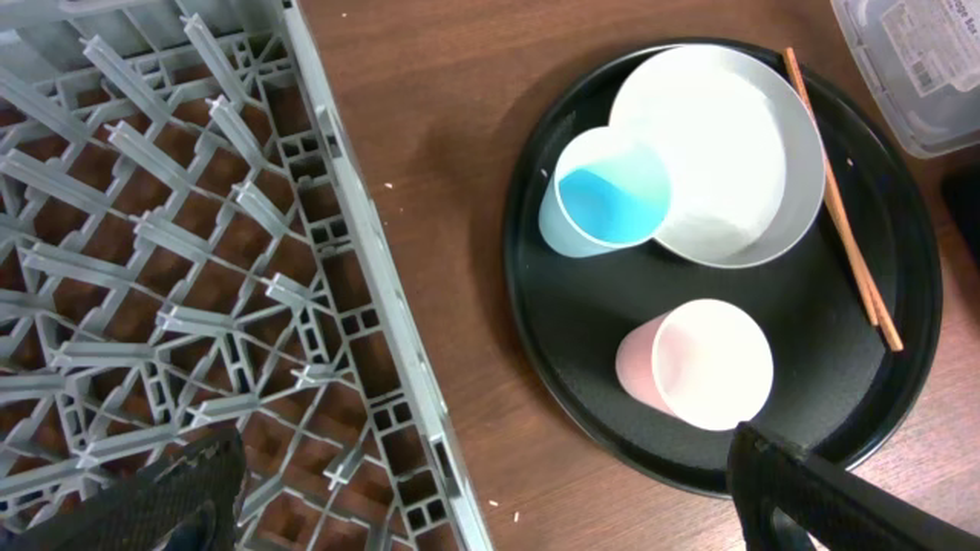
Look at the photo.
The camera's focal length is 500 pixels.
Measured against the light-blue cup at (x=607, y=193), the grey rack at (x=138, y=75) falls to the left in the image.
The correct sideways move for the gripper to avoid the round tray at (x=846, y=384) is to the left.
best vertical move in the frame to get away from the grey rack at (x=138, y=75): down
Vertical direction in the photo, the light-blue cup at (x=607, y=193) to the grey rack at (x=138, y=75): up.
